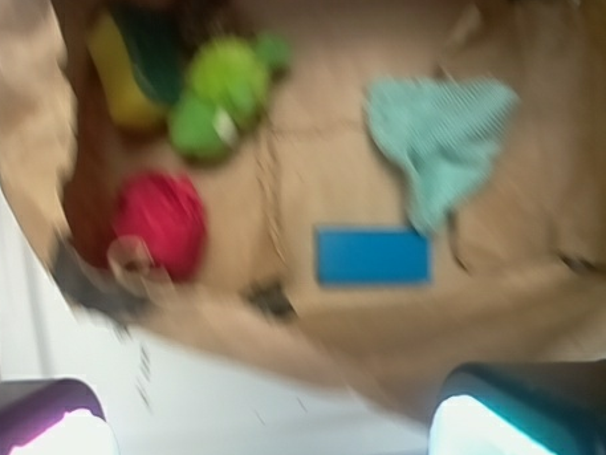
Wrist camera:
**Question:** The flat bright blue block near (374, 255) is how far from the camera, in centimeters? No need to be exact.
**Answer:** about 24 cm

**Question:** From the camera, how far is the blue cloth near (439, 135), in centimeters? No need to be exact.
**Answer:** about 24 cm

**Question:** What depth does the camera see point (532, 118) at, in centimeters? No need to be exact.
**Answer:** about 26 cm

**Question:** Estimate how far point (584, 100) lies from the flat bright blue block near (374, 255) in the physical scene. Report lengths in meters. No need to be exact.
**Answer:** about 0.14 m

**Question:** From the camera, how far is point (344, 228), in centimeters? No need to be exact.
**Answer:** about 24 cm

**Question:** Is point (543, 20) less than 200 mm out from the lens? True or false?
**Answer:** false

